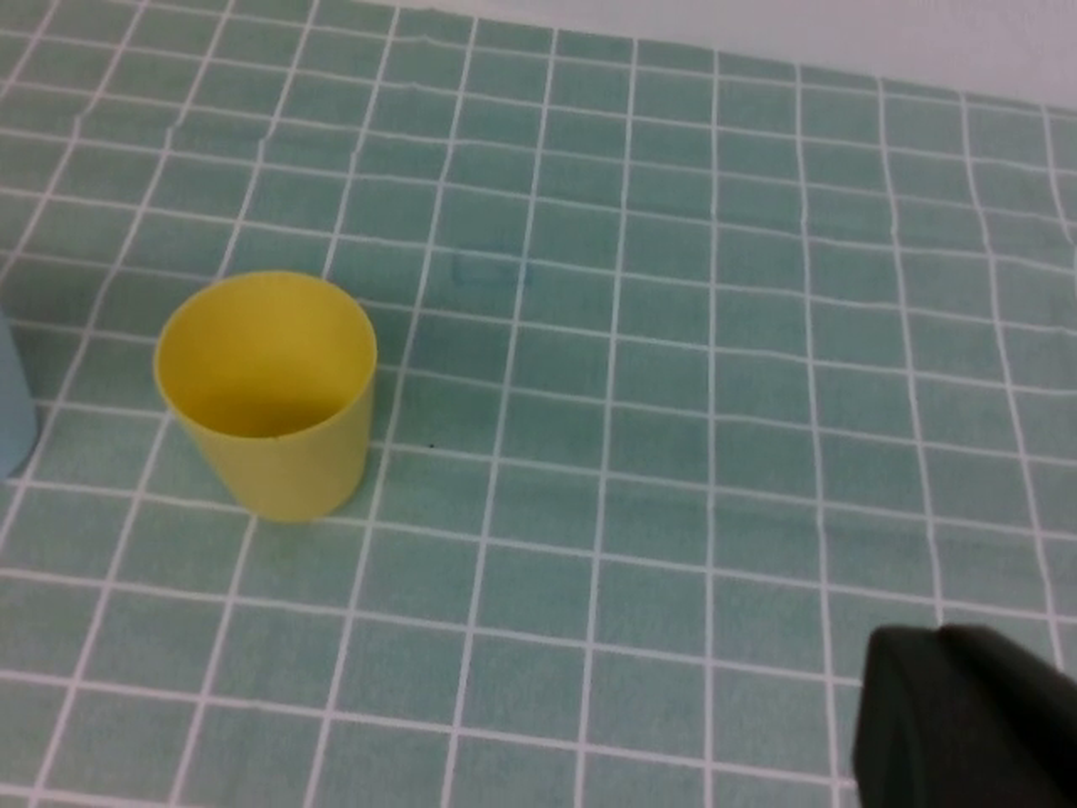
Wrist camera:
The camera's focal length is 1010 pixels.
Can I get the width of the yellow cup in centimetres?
8 cm

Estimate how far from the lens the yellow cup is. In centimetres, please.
42 cm

